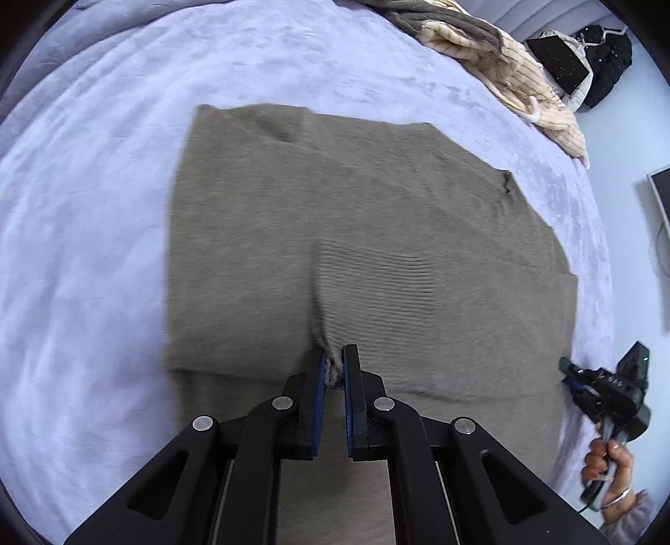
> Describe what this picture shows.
Seen from above, a black two-fingered gripper holds part of a partly folded grey-brown knit garment on a pale lavender-blue cover, while a person's hand at the right holds another black gripper device at the garment's edge.
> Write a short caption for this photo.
A robotic gripper pinches the ribbed cuff of a grey-brown sweater being folded on a bed.
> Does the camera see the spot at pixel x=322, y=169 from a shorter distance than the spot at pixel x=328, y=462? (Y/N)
N
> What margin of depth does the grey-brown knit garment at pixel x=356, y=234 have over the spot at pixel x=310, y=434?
9.0 cm
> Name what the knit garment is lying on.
A pale lavender-blue bed cover
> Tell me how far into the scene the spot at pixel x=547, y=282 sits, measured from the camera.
22.7 cm
